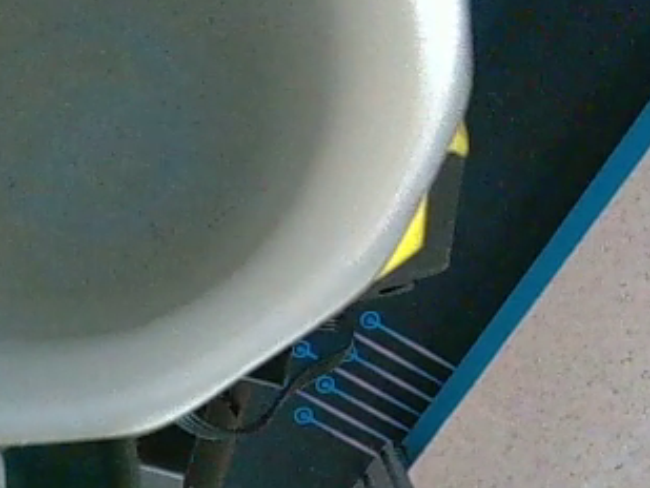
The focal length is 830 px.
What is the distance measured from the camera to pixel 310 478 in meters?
0.784

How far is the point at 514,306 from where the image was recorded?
0.748m

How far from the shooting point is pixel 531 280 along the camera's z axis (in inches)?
29.49

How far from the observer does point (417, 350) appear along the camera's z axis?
768 mm

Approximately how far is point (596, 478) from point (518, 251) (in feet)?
0.909

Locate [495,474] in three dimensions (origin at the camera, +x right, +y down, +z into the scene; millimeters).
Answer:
(124, 170, 612)

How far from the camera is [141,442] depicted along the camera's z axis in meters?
0.287

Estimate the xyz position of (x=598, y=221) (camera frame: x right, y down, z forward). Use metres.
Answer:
(0.215, -0.016, 0.691)

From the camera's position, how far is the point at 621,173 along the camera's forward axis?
2.299 ft

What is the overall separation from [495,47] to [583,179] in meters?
0.142

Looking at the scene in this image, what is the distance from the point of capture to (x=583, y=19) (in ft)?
2.368

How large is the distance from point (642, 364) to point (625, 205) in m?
0.164

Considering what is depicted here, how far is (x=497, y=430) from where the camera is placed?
2.105ft

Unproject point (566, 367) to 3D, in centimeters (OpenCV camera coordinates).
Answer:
(17.3, 9.0, 61.4)

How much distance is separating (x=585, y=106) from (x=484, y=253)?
5.80 inches

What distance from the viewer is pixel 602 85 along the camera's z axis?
2.421 ft
